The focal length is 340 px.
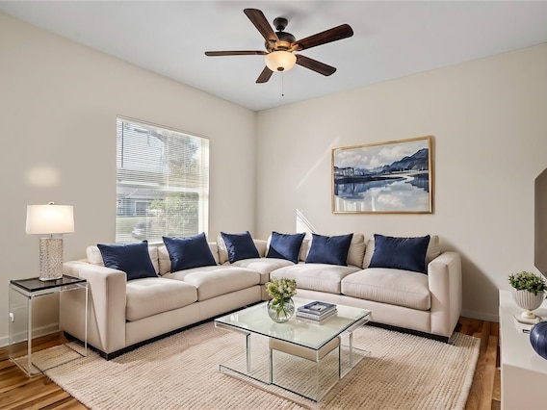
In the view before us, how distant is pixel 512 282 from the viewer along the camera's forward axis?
236cm

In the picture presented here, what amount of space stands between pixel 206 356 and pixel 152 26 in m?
2.87

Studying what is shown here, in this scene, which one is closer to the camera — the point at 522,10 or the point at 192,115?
the point at 522,10

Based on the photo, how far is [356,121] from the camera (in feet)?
14.9

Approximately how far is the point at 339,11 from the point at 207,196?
2.90 metres

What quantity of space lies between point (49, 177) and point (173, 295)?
1.62 meters

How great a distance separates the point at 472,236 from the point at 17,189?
14.6 ft

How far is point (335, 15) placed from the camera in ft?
9.41

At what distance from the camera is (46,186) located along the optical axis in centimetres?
321

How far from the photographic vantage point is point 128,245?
335 centimetres

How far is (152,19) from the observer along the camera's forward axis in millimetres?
2965

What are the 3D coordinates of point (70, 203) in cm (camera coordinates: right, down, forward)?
(-199, -1, 338)

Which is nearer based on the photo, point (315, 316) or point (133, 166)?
point (315, 316)

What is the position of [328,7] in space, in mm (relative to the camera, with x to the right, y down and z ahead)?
(445, -1586, 2743)

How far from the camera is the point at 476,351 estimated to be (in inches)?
110

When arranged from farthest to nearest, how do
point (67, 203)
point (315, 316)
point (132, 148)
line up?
1. point (132, 148)
2. point (67, 203)
3. point (315, 316)

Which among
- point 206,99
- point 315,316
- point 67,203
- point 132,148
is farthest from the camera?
point 206,99

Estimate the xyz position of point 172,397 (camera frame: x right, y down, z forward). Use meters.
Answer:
(-0.62, 1.19, 2.13)

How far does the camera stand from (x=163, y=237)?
390 cm

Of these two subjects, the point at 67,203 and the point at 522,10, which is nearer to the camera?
the point at 522,10

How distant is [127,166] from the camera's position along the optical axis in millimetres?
3912

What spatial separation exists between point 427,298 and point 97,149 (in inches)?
140

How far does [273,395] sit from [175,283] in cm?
144
